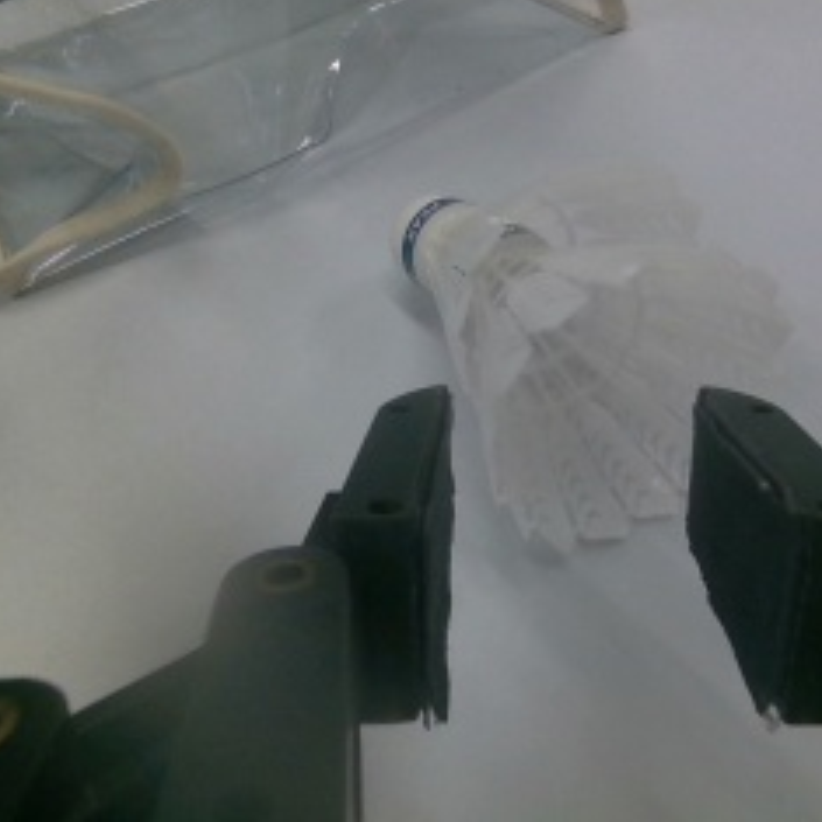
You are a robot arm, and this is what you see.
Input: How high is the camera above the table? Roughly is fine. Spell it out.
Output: fourteen centimetres
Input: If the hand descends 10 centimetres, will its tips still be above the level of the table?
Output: no
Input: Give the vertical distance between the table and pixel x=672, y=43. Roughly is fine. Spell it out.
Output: zero centimetres
